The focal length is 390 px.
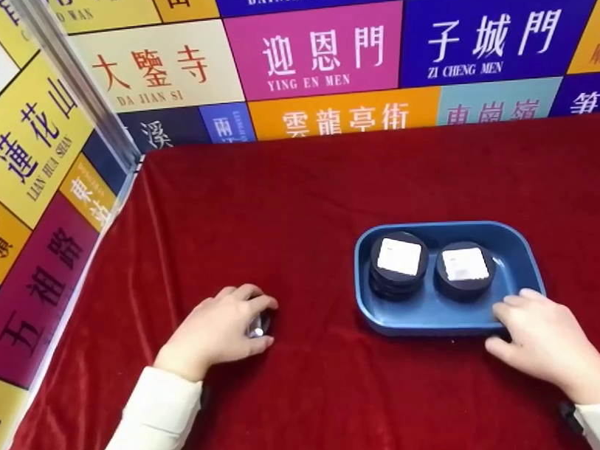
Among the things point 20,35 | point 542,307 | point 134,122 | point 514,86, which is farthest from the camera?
point 134,122

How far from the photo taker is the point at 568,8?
62.8 centimetres

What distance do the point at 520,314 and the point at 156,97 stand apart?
2.478 feet

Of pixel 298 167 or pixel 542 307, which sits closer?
pixel 542 307

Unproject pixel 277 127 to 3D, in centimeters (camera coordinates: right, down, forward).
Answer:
(-4.9, -21.2, 85.1)

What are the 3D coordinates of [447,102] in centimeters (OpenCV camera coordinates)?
(30.1, -24.9, 78.0)

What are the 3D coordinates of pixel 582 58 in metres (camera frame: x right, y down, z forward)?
(0.517, -0.304, 0.688)

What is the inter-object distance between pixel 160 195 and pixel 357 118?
1.420 ft

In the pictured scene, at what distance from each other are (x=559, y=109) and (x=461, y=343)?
0.56 m

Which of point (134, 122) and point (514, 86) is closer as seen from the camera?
point (514, 86)

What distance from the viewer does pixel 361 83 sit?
2.482 ft

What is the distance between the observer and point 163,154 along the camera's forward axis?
34.81 inches

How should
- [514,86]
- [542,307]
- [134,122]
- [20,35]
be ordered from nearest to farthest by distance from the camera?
[542,307]
[20,35]
[514,86]
[134,122]

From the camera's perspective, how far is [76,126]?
0.77 metres

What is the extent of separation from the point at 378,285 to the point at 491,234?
7.03 inches

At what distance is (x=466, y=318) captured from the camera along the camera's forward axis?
1.743 feet

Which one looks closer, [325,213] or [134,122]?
[325,213]

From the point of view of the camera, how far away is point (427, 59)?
711 millimetres

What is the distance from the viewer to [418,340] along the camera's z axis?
0.54 m

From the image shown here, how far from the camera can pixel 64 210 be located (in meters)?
0.74

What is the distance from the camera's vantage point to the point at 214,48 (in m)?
0.72

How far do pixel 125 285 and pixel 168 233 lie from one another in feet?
0.38

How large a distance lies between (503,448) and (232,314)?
361 mm
